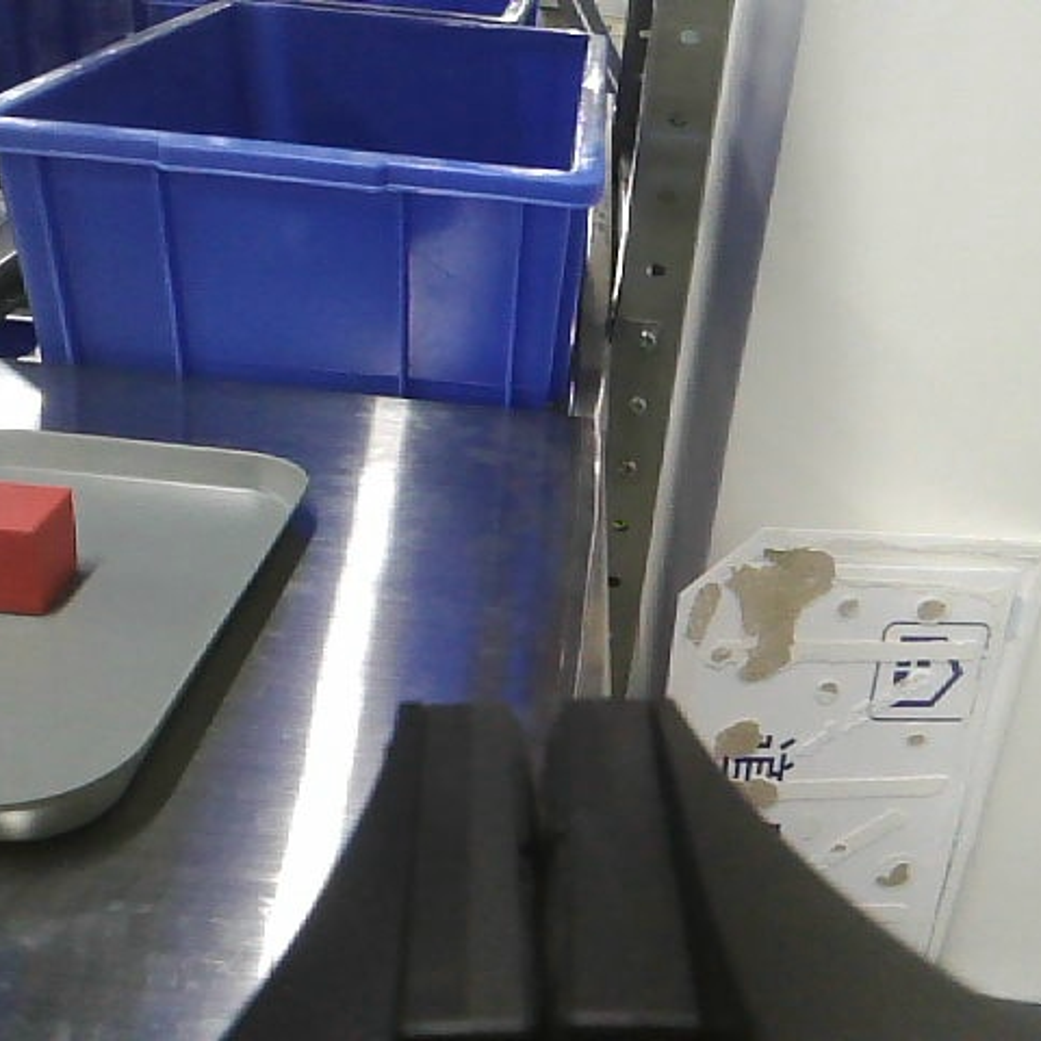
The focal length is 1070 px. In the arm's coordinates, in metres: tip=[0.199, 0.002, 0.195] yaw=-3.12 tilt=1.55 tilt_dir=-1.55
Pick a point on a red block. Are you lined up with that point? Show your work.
Red block: pixel (5, 549)
Spot straight below the gripper: (540, 749)
Offset right in the image ~ -0.173 m
Offset up in the image ~ 0.231 m
Image right, in the arm's axes = (cos(yaw), sin(yaw)) = (cos(-3.12), sin(-3.12)) = (-1.000, -0.022)
Image up, in the arm's axes = (-sin(yaw), cos(yaw)) = (0.022, -1.000)
Move = offset right * image right + offset up * image up = -0.173 * (-1.000, -0.022) + 0.231 * (0.022, -1.000) = (0.178, -0.227) m
Target = tip + move = (0.199, 0.002) + (0.178, -0.227) = (0.377, -0.225) m
Distance to move = sqrt(0.178**2 + (-0.227)**2) = 0.288 m
Lined up (within 0.02 m)? 0.288 >= 0.02, so no
